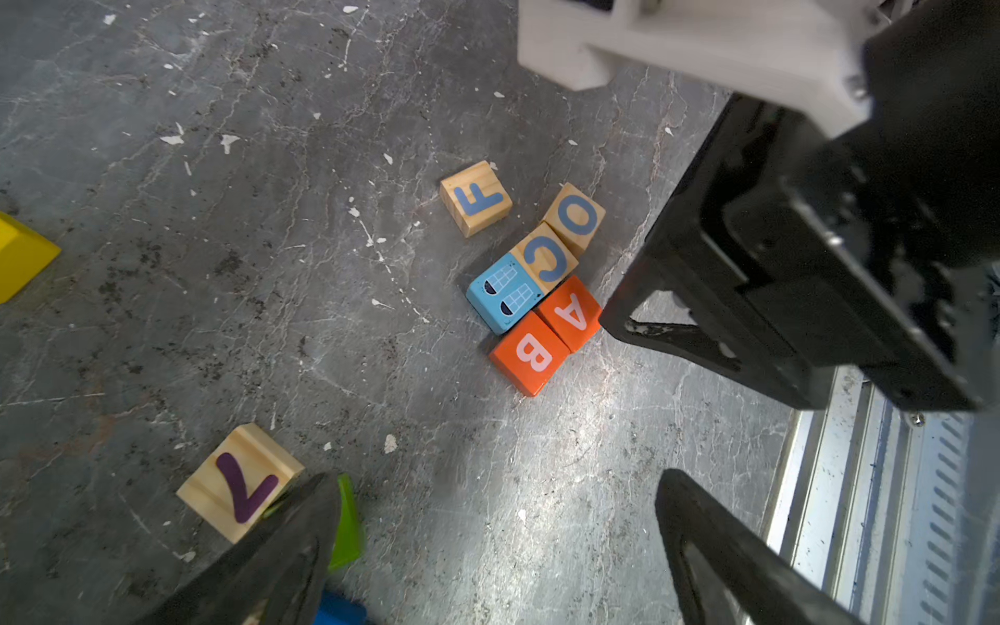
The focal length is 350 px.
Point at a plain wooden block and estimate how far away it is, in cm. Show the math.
Location: (574, 215)
Edge pixels: (552, 204), (593, 235)
Apparent size = √((593 - 552)² + (235 - 204)²) = 51 px
Actual size ≈ 2.9 cm
Depth = focal length · actual size / apparent size = 350 · 2.9 / 51 = 19.9 cm
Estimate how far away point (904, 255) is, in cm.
7.5
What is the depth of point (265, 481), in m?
0.139
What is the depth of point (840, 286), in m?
0.069
